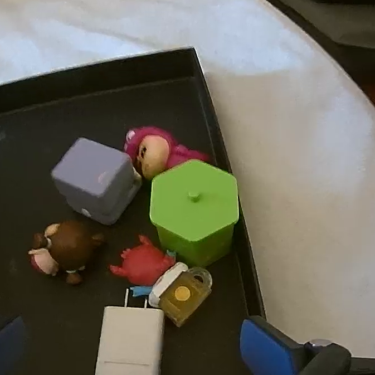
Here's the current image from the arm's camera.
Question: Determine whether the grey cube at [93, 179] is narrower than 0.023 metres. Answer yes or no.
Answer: no

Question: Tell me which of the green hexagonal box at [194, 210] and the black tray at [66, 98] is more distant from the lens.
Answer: black tray

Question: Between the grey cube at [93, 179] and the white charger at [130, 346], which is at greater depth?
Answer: grey cube

